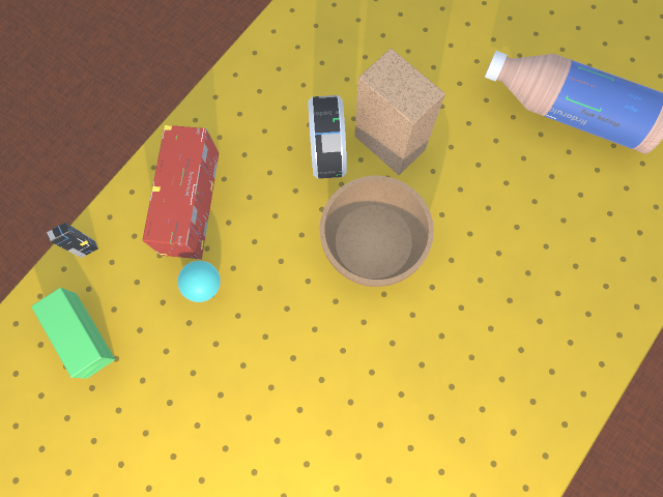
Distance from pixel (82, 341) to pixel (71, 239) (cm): 10.2
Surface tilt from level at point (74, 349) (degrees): 0
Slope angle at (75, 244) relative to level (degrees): 90
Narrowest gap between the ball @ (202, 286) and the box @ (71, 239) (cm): 10.3
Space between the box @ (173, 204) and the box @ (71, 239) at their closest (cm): 7.0
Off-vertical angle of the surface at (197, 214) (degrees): 1
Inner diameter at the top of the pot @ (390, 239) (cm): 10.3
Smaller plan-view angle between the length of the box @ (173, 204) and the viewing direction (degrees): 9
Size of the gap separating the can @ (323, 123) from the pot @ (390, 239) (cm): 1.5
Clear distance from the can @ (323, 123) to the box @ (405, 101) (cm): 1.4
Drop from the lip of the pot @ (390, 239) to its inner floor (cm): 4.7
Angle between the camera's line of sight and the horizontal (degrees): 75
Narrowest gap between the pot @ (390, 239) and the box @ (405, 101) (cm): 2.8
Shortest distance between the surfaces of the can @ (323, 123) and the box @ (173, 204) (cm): 10.6
